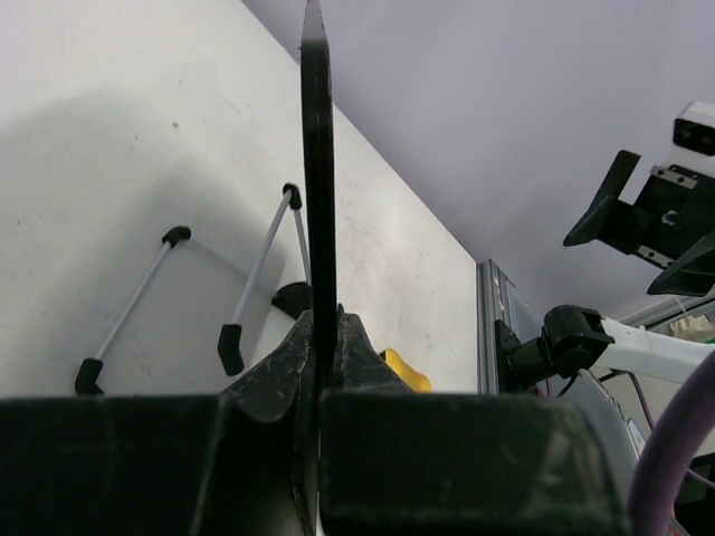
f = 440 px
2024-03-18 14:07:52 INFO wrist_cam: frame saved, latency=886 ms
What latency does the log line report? 886 ms
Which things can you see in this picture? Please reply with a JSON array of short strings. ["white tabletop", "wire rack with black tips", "black gripper", "yellow object", "robot arm with black gripper", "purple cable"]
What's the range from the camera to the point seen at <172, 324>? 0.306 metres
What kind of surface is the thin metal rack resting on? A pale, speckled tabletop
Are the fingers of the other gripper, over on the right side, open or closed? The fingers of the gripper on the right are open, with a gap between them.
